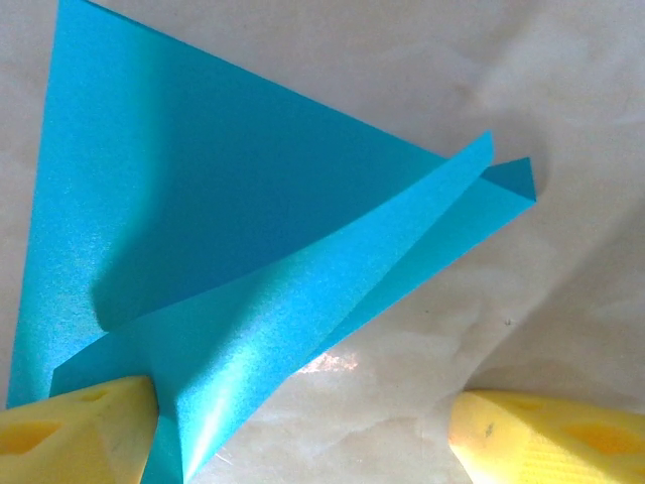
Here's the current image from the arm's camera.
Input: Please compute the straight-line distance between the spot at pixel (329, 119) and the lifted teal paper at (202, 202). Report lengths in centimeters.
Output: 2.9 cm
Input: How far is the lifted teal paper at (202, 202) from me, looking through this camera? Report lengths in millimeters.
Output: 78 mm
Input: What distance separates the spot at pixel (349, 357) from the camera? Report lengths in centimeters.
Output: 8.7 cm
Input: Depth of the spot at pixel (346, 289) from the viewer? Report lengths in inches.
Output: 3.0 in
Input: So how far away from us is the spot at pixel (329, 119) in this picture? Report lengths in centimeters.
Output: 7.1 cm
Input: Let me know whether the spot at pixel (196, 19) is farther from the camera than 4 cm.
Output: yes
